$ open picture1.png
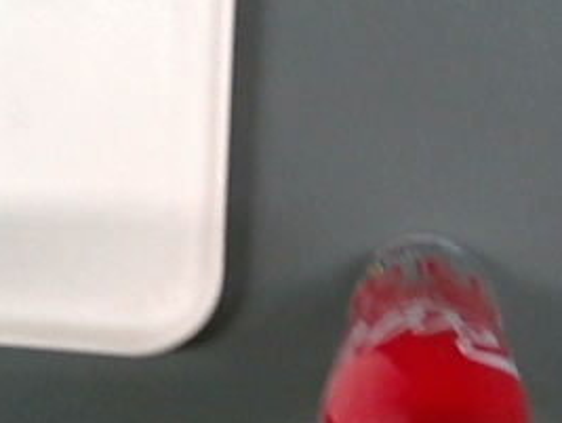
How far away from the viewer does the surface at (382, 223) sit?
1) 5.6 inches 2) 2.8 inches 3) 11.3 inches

3

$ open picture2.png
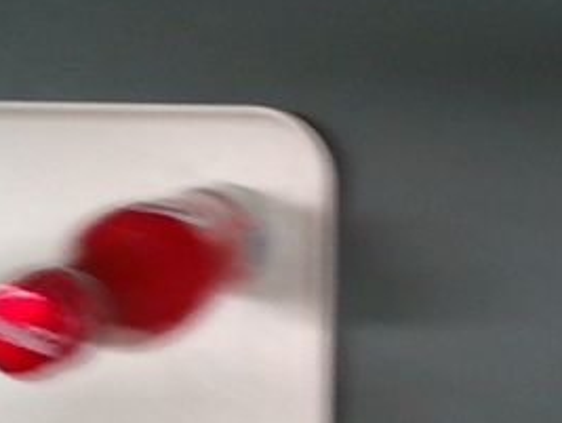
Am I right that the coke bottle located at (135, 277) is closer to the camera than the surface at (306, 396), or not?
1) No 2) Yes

2

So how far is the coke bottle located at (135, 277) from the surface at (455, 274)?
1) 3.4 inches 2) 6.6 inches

2

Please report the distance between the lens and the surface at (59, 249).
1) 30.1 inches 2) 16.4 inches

2

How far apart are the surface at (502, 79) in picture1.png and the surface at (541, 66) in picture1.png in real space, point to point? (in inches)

0.6 inches.

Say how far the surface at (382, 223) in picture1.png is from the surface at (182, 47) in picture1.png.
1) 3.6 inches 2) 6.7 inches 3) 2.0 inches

1

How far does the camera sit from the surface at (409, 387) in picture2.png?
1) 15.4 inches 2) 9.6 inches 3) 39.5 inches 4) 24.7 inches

1

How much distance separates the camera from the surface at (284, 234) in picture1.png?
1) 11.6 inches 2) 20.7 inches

1

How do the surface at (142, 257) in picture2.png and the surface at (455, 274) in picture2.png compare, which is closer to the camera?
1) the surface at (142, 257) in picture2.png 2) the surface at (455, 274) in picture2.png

1

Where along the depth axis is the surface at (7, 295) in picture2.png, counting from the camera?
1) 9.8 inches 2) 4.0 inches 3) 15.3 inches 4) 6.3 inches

1

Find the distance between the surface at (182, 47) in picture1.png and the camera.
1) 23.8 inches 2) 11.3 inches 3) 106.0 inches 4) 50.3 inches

2

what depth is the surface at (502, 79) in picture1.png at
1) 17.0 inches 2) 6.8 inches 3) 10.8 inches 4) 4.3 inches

3

